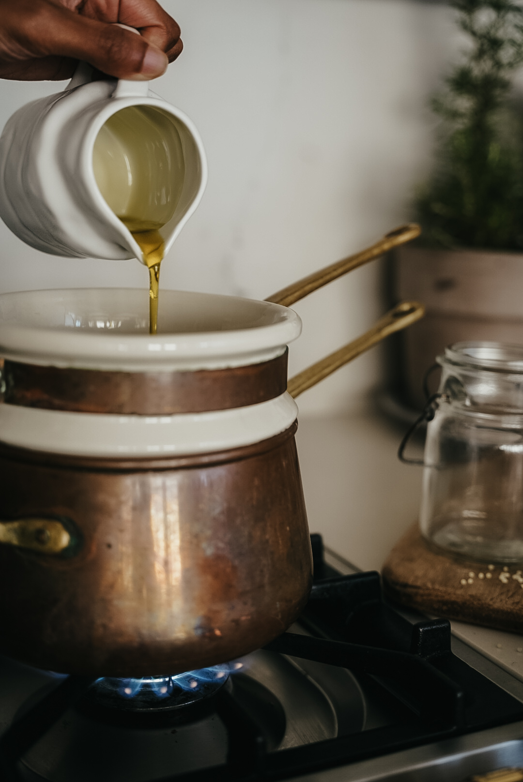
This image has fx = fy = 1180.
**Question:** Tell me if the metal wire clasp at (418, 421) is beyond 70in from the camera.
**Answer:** Nope

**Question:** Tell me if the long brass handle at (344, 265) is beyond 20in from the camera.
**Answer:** Yep

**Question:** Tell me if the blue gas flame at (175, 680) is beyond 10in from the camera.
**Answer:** Yep

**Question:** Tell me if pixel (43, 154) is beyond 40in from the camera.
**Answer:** Nope

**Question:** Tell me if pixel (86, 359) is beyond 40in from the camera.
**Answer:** Nope

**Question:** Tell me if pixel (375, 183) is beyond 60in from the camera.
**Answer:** Nope

